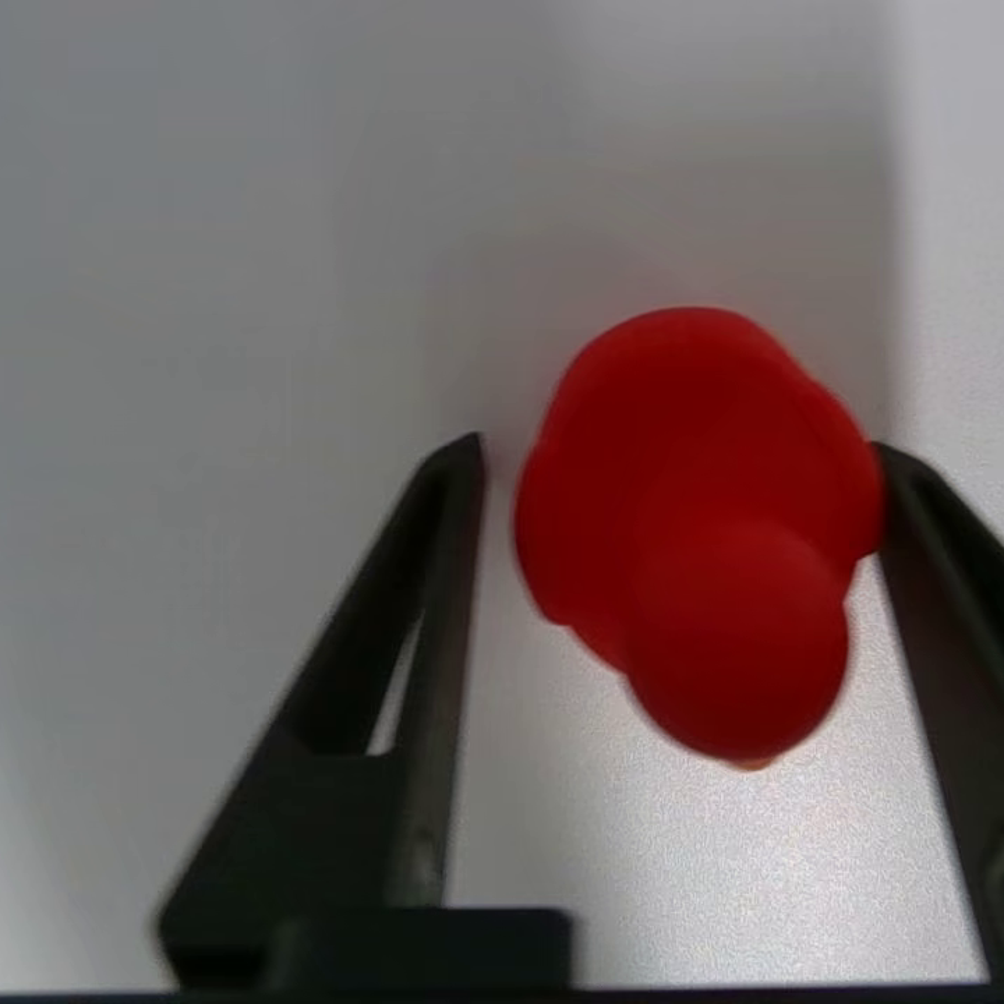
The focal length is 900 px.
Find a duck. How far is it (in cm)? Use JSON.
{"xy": [702, 537], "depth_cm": 9.6}
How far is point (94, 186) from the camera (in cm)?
11.8
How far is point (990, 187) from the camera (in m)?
0.12
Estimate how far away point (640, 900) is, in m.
0.15
